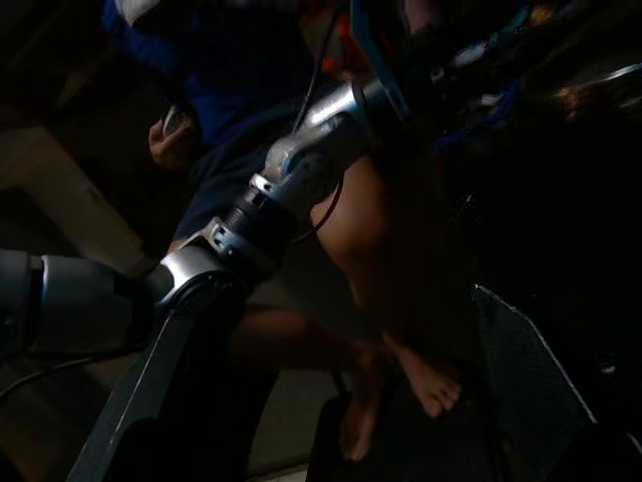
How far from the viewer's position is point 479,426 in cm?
66.9

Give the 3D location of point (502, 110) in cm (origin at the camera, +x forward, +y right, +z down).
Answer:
(48.6, 21.5, -14.4)

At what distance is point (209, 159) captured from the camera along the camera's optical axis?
84.1 centimetres

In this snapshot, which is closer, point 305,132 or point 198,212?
point 305,132

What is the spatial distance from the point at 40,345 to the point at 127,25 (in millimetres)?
749

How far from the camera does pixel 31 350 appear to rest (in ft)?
0.830

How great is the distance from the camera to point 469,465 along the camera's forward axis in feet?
2.040

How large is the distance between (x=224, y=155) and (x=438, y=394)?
2.039 feet

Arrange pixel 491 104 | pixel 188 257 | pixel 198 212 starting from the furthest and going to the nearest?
pixel 198 212
pixel 491 104
pixel 188 257

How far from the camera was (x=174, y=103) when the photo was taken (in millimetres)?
856

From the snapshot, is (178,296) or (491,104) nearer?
(178,296)

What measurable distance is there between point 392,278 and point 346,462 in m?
0.407

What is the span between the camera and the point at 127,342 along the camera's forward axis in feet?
0.929

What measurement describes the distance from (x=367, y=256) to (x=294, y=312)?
0.254 metres

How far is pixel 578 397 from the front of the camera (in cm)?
6.6

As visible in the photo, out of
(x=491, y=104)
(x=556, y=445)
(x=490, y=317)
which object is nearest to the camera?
(x=556, y=445)

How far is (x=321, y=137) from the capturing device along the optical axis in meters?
0.332

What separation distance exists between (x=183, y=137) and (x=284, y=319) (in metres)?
0.445

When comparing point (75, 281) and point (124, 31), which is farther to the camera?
point (124, 31)

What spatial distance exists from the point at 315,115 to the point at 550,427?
1.005 ft

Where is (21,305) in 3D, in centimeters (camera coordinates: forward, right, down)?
(24.2, -18.2, 4.5)

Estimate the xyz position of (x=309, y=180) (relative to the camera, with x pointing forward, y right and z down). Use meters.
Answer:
(0.329, -0.011, -0.042)

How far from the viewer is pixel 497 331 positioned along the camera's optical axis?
93 millimetres
